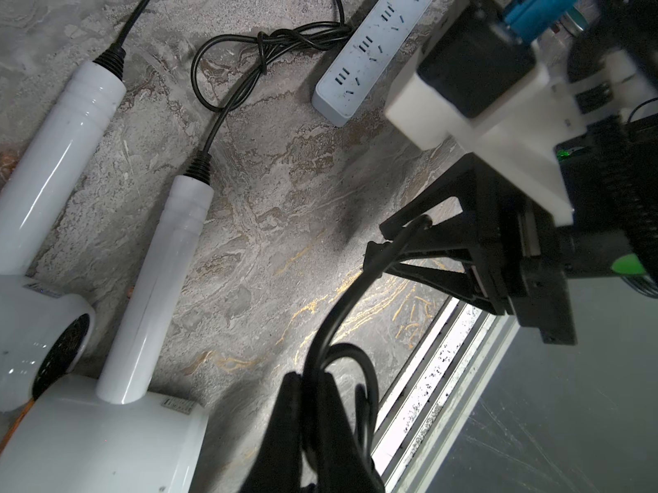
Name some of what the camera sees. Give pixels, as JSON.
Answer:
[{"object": "thin black cord", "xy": [330, 316]}]

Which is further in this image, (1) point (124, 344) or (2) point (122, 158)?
(2) point (122, 158)

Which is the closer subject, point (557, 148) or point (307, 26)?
point (557, 148)

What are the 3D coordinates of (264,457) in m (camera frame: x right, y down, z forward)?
(-0.015, 0.044, 0.063)

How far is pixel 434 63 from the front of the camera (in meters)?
0.09

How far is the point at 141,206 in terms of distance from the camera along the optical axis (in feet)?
0.77

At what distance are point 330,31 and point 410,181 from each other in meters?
0.17

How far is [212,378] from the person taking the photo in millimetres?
249

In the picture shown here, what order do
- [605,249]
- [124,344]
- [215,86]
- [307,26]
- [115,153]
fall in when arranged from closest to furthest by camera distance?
[605,249]
[124,344]
[115,153]
[215,86]
[307,26]

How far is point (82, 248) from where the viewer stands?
8.75 inches

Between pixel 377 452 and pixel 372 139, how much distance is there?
0.30m

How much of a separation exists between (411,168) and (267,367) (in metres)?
0.24

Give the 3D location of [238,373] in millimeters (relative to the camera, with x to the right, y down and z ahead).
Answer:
(-84, 109, 256)

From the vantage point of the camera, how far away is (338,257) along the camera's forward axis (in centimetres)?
28.3

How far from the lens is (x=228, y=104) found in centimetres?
23.9

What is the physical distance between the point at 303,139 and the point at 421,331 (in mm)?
226

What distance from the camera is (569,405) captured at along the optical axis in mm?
350

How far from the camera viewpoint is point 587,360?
360 mm
